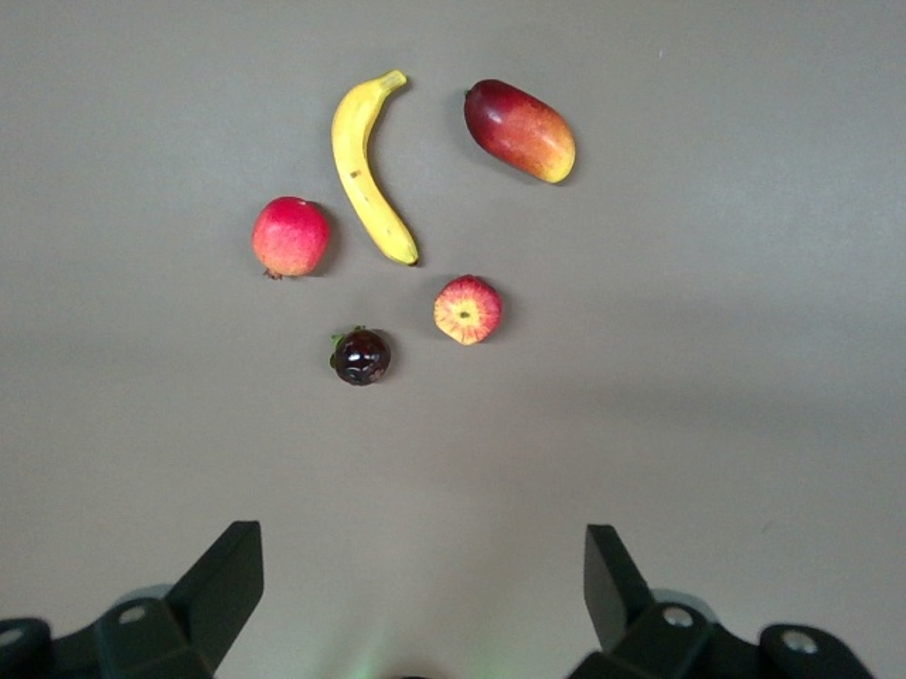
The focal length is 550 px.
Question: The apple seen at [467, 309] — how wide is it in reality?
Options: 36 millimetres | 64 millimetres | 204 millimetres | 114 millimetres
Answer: 64 millimetres

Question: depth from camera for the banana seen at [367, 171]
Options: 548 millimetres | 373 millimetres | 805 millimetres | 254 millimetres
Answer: 548 millimetres

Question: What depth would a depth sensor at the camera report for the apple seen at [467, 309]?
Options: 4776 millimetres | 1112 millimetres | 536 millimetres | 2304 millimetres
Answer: 536 millimetres

